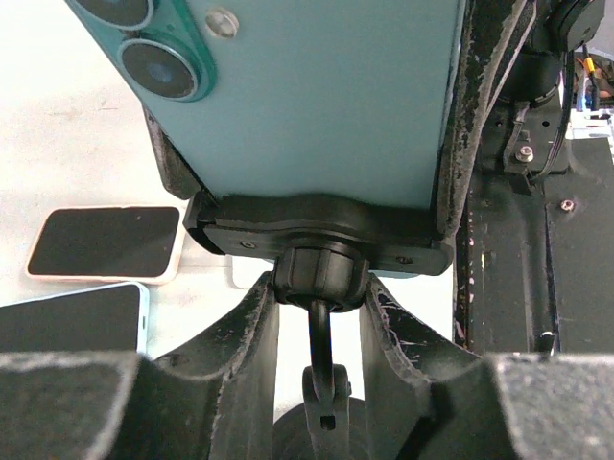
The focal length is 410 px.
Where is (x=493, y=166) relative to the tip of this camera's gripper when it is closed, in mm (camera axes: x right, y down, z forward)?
(153, -73, 193)

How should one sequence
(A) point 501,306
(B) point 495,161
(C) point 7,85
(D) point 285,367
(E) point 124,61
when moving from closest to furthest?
(D) point 285,367 → (E) point 124,61 → (A) point 501,306 → (B) point 495,161 → (C) point 7,85

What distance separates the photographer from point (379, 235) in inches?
4.63

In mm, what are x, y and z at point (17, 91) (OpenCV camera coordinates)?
(-367, -177, 544)

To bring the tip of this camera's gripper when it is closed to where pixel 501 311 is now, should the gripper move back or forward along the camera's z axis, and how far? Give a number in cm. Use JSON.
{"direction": "forward", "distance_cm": 14.9}

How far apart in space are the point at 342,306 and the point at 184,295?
270 millimetres

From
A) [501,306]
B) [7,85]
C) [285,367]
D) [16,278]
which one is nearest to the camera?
[285,367]

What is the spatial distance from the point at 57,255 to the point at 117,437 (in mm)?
427

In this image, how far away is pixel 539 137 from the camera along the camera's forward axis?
34.3cm

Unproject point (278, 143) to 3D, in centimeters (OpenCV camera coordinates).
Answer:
(-0.7, -2.2, 10.3)

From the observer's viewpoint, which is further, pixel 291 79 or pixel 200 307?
pixel 200 307

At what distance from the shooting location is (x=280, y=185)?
0.389 ft

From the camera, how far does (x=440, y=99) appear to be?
0.08 m

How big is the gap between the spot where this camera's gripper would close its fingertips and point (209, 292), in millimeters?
231

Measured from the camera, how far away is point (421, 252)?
0.386ft

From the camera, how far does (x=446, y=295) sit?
12.45 inches

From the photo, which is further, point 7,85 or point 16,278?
point 7,85

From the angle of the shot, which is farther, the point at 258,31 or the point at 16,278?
the point at 16,278

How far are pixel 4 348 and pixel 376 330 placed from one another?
39.3 centimetres

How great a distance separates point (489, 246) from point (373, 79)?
0.28m

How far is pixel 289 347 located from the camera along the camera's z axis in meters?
0.08

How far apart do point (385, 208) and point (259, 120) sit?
0.04 meters

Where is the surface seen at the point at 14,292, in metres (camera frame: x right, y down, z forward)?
(-0.274, 0.059, 0.401)

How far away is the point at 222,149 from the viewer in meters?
0.11

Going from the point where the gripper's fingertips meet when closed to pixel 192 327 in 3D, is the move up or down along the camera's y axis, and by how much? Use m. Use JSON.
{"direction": "down", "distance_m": 0.063}

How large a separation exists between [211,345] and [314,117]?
54mm

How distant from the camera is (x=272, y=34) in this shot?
0.08 metres
